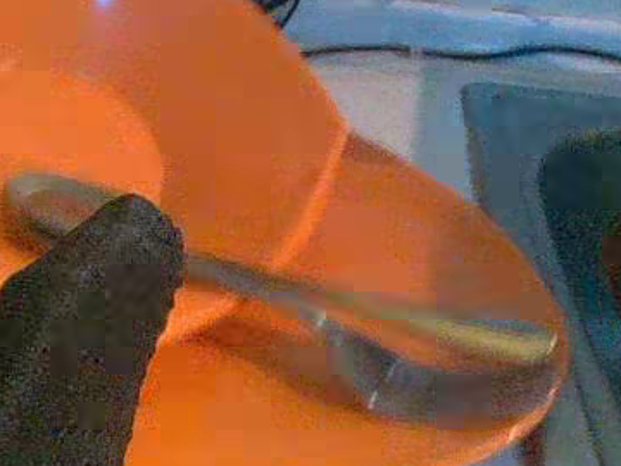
Q: How far does the camera sit from the orange plate at (344, 440), in cm? Digits only.
A: 19.8
Q: closer one? the orange bowl at (33, 95) / the metal spoon at (344, 328)
A: metal spoon
Q: How far off is the point at (454, 180) from whoever took this picture, in cm? Digits only.
A: 36.9
